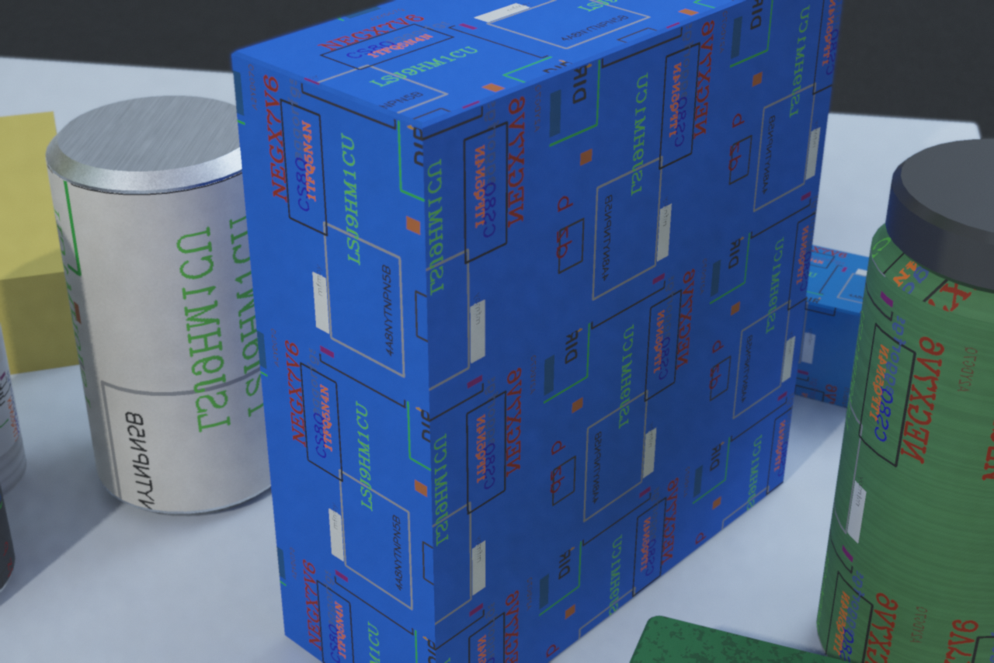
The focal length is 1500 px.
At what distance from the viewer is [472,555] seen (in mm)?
379

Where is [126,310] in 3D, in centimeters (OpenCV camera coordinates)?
(-11.0, -0.6, 44.3)

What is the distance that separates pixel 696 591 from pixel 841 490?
0.238 ft

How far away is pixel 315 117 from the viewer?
33.3 cm

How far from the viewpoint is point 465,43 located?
350 mm

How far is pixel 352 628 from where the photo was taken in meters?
0.407

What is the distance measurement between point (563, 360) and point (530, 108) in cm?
7.3

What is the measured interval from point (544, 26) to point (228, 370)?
161 millimetres

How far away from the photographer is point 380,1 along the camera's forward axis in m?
3.105

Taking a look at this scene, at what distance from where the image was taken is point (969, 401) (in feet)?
1.153

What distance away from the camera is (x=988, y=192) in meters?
0.353

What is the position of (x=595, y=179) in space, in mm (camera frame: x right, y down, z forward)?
(24, -36, 360)

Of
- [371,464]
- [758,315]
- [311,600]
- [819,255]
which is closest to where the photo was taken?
[371,464]

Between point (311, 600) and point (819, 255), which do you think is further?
point (819, 255)

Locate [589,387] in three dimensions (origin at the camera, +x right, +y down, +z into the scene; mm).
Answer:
(24, 15, 391)

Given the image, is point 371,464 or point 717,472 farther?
point 717,472

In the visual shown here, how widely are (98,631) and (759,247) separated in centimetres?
22.3

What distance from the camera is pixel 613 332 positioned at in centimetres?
39.0

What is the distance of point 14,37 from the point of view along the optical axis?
2.909 meters

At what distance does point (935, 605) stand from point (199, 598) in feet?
0.699

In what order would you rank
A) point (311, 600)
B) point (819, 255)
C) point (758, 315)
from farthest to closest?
point (819, 255) → point (758, 315) → point (311, 600)

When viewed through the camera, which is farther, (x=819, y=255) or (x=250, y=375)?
(x=819, y=255)

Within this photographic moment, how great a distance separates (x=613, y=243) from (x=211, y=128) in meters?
0.143
